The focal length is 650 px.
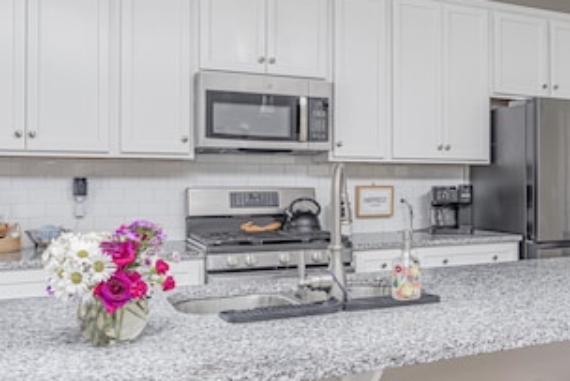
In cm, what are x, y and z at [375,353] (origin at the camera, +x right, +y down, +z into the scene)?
(17, 30, 118)

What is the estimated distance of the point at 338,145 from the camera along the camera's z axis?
3.73 m

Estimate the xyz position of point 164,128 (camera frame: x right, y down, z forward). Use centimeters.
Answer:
(-60, -32, 344)

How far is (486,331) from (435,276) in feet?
2.39

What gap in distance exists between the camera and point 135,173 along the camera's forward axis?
12.2 feet

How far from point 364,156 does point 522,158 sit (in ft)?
3.20

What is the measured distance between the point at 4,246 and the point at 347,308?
7.34ft

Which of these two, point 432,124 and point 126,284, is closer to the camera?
point 126,284

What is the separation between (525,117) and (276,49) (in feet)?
5.07

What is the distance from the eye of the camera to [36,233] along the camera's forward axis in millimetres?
3478

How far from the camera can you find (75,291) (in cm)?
126

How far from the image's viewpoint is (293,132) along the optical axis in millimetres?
3545

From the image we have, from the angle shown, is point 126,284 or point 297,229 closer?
point 126,284

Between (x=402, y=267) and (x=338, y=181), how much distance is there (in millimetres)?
278

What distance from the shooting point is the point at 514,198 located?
3.83m

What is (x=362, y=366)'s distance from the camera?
1.16 metres

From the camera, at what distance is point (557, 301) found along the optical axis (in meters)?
1.57

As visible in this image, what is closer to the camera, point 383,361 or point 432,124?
point 383,361

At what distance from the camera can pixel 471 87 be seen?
4013mm

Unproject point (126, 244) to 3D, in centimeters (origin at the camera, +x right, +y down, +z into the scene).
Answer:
(-29, 10, 129)

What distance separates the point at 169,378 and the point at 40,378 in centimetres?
20
